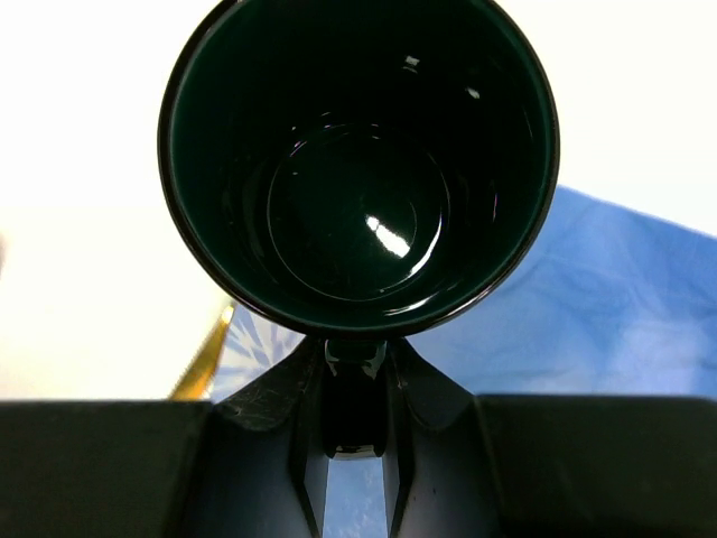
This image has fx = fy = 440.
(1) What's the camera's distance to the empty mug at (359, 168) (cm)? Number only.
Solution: 14.8
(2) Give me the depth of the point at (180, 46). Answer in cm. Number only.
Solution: 28.4
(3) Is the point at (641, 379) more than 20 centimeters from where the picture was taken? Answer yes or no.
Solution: Yes.
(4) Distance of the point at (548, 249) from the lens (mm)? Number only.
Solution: 289
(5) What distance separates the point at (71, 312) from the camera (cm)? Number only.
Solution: 26.1
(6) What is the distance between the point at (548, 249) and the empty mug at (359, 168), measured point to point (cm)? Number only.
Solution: 19.1
